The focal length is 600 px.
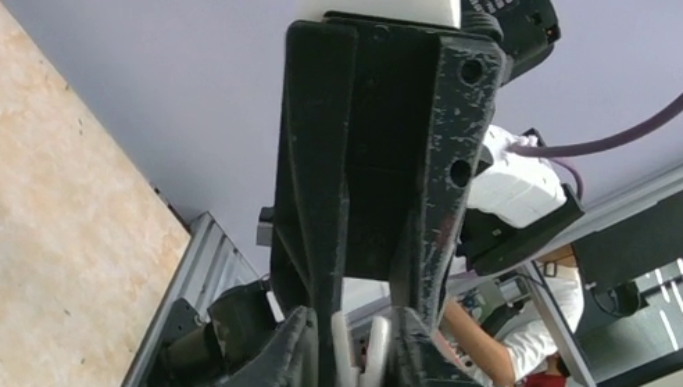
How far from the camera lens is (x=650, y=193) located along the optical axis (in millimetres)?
892

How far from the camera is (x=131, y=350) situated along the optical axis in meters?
0.611

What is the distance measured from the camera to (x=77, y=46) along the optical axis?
31.75 inches

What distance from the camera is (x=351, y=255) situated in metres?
0.227

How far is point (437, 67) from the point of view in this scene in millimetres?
198

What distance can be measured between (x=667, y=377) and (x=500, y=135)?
14.724ft

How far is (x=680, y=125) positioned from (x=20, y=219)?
2.756 feet

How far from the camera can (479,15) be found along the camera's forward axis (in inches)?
10.67

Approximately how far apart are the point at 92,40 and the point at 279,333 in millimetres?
784

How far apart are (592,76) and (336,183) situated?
72.1cm

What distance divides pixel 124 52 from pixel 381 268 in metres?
0.689

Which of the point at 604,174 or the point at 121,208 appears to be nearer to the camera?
the point at 121,208

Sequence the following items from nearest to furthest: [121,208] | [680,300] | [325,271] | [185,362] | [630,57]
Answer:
[325,271] < [185,362] < [121,208] < [630,57] < [680,300]

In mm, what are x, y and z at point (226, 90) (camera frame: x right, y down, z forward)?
(-156, -138, 834)

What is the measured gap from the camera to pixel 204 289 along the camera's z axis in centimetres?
79.6

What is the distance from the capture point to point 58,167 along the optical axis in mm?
659

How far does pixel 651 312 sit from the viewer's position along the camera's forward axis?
444.8cm

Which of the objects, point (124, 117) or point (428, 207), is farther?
point (124, 117)

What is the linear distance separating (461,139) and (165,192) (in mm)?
764

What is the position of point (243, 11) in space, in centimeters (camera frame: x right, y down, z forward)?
(-12.5, -23.1, 78.8)

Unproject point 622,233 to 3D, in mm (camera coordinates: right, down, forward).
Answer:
(495, 71, 1041)

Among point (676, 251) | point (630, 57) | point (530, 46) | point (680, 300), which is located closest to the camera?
point (530, 46)

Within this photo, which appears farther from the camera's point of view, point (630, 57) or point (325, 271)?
point (630, 57)
